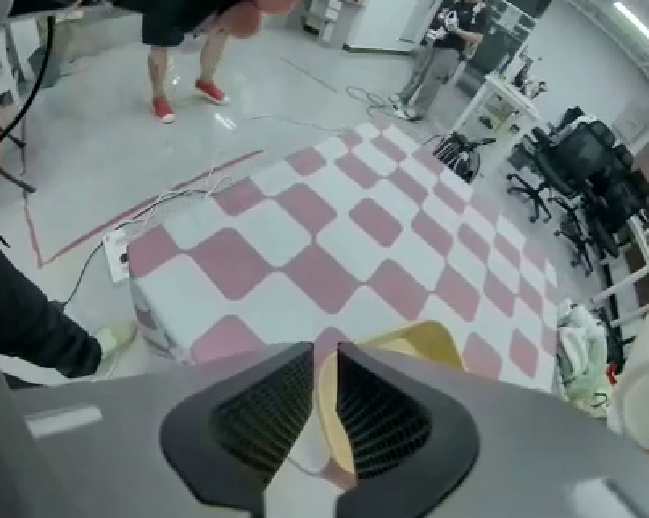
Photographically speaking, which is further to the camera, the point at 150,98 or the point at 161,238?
the point at 150,98

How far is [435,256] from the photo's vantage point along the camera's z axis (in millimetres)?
383

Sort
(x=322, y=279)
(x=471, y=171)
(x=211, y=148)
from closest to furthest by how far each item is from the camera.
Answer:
(x=322, y=279), (x=211, y=148), (x=471, y=171)

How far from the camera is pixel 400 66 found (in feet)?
10.27

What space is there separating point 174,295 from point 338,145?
1.238ft

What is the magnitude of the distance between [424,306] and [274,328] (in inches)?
8.17

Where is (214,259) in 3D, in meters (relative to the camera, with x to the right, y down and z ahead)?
(-0.126, 0.003, 0.269)

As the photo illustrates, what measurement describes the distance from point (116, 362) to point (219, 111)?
1.47m

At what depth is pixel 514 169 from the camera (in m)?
2.43

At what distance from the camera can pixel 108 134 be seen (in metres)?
1.00

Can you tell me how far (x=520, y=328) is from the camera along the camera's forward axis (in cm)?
37.0

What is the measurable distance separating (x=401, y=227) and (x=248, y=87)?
186.2cm

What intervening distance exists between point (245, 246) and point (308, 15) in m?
4.09

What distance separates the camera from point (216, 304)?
0.25 meters

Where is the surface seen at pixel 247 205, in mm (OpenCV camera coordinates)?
(-105, -72, 316)

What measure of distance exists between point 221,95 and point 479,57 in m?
5.10

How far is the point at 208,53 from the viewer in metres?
1.15

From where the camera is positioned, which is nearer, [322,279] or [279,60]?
[322,279]

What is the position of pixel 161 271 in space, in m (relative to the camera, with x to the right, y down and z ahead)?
(-0.178, 0.017, 0.241)

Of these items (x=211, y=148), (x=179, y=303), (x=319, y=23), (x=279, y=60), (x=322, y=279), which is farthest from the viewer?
(x=319, y=23)

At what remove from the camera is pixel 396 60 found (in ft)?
10.91

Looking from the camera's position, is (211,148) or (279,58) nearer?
(211,148)

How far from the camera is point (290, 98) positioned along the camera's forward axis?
5.361ft
